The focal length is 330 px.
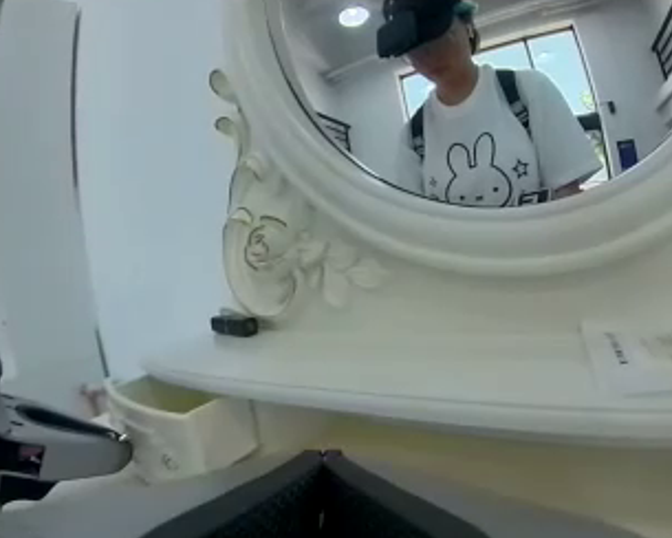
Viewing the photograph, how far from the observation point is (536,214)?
204 mm

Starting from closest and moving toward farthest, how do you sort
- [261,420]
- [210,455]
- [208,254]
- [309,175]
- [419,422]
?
[419,422]
[210,455]
[261,420]
[309,175]
[208,254]

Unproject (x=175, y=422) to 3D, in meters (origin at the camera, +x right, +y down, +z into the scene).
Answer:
(-0.113, 0.108, 0.206)

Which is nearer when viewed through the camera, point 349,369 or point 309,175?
point 349,369

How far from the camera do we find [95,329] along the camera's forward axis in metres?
0.82

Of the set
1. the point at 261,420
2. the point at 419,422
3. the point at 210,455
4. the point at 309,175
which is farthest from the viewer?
the point at 309,175

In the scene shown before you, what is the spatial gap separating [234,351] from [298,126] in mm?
231

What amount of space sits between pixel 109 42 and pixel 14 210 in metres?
0.49

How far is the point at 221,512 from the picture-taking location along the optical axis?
0.07 metres

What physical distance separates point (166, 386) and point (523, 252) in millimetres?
348

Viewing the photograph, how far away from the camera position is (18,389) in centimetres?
61.9

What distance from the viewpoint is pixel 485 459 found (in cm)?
21.7

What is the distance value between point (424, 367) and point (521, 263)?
9.7 centimetres

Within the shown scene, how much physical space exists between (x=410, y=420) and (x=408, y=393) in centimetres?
1.4

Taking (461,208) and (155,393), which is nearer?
(461,208)

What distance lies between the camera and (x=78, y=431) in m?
0.20

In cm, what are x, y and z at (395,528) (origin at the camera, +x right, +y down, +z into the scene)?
(1.5, 6.3, 6.8)

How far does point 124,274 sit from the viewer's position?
662mm

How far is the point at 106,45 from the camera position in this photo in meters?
0.63

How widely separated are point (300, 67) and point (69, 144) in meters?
0.88

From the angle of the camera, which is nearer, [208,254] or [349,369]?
[349,369]

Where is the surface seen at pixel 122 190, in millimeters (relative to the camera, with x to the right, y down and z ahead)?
(-451, -170, 620)

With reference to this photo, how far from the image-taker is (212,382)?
0.23 m
